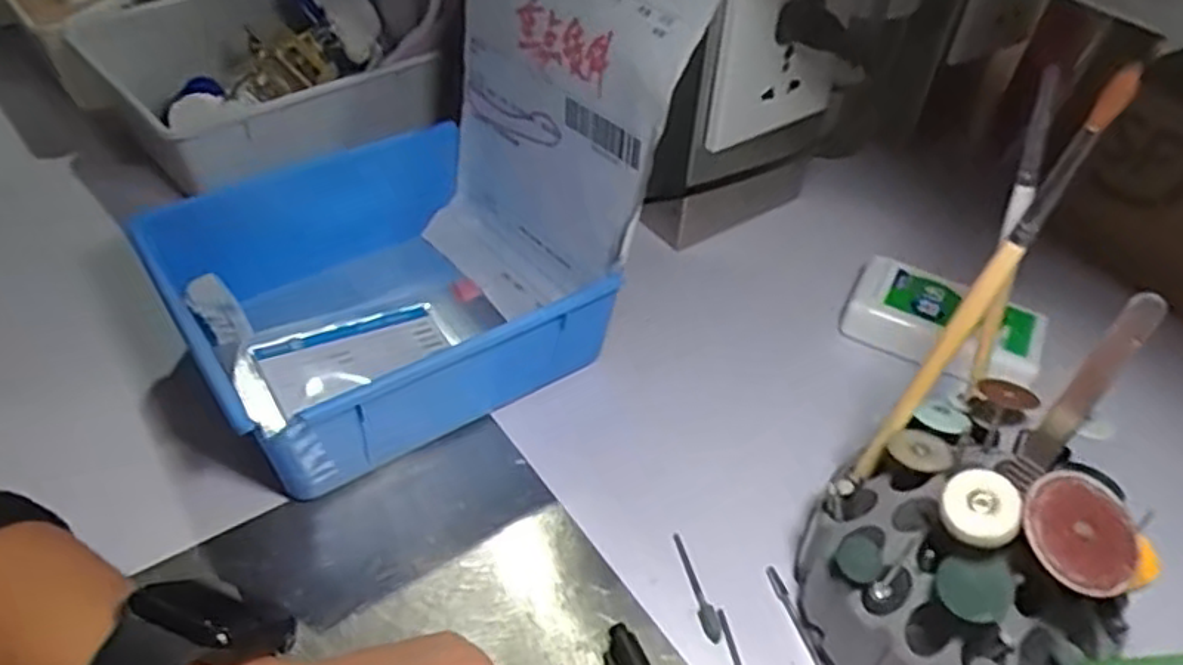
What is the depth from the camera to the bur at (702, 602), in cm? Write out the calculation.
Opposite edges: (677, 533), (714, 644)
Real size across the view ≈ 4.5 cm
Size in the image = sqrt((714 - 677)^2 + (644 - 533)^2) = 117 px
Focal length ≈ 830 px
Distance from the camera = focal length * real size / size in the image = 830 * 4.5 / 117 = 31.9 cm
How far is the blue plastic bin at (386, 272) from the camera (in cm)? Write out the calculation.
Opposite edges: (261, 452), (620, 274)
Real size across the view ≈ 18.5 cm
Size in the image = sqrt((620 - 261)^2 + (452 - 274)^2) = 401 px
Distance from the camera = focal length * real size / size in the image = 830 * 18.5 / 401 = 38.3 cm
